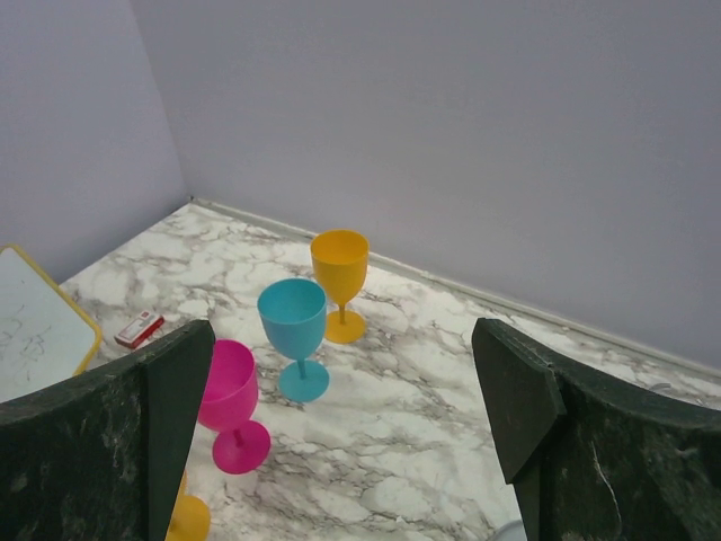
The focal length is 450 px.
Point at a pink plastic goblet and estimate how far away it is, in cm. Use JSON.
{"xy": [241, 448], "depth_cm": 56.8}
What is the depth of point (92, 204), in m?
0.88
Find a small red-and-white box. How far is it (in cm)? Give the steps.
Position in the image: (149, 321)
Endpoints: (121, 344), (156, 314)
Span in pixels = sqrt((156 - 121)^2 + (344 - 314)^2) = 46 px
Actual span ≈ 6.9 cm
Depth = focal length * actual span / span in pixels = 450 * 6.9 / 46 = 67.5 cm
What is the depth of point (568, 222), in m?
0.66
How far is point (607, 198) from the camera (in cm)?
61.6
